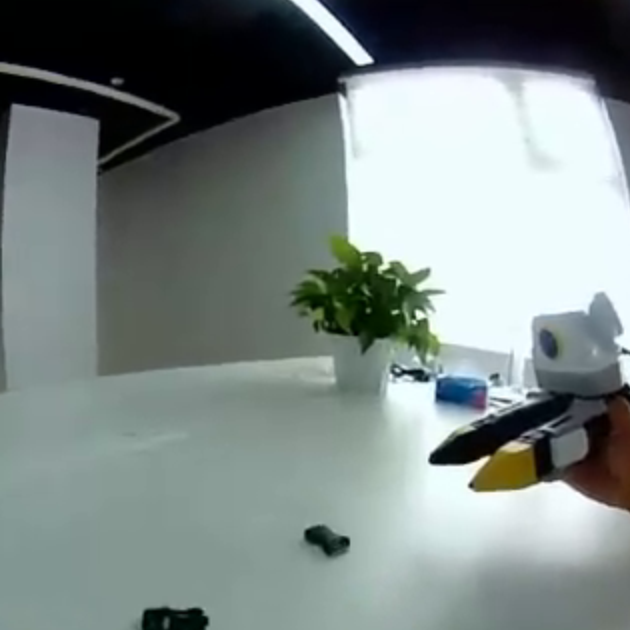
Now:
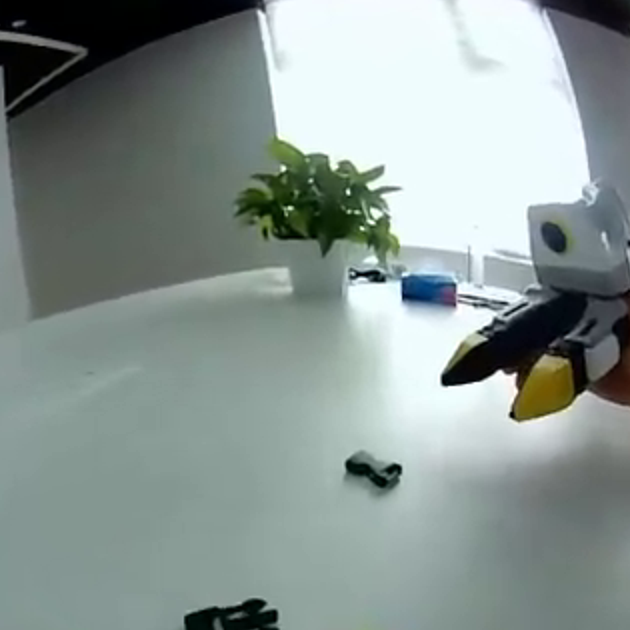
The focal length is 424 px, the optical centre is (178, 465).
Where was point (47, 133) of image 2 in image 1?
[135, 191]
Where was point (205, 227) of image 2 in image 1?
[271, 307]
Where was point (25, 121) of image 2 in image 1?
[115, 176]
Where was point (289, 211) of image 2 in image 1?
[337, 307]
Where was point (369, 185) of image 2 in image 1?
[416, 286]
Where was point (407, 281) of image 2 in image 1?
[442, 382]
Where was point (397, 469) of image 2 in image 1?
[345, 541]
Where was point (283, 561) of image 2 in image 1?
[229, 592]
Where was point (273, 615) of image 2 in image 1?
[205, 619]
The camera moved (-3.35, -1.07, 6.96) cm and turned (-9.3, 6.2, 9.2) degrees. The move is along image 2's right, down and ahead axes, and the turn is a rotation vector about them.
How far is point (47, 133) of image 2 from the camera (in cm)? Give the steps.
Same point in image 1: (135, 191)
Lens distortion: too large to triangulate
Depth ≈ 248.4 cm
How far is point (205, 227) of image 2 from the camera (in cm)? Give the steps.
Same point in image 1: (271, 307)
Lens distortion: too large to triangulate
Depth ≈ 229.0 cm
